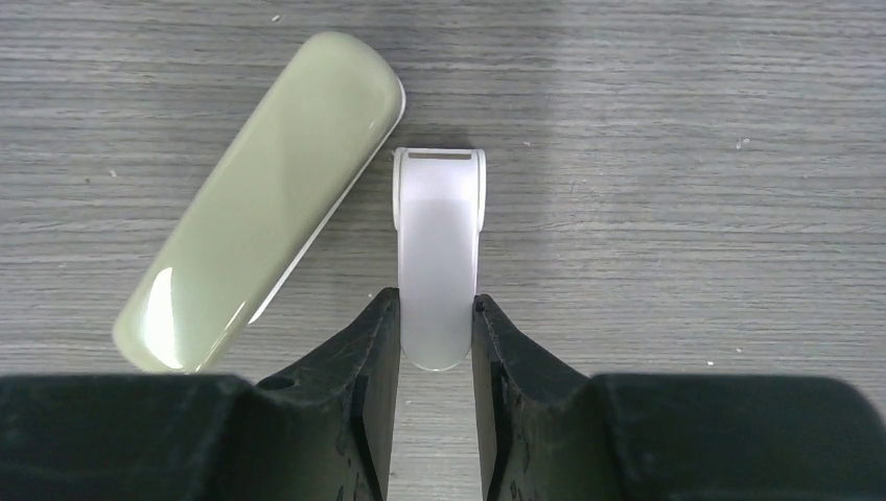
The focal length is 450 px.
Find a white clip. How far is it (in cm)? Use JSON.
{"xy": [438, 174], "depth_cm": 13.0}
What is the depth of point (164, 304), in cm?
11.6
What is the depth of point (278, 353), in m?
0.176
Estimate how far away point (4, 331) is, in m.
0.172
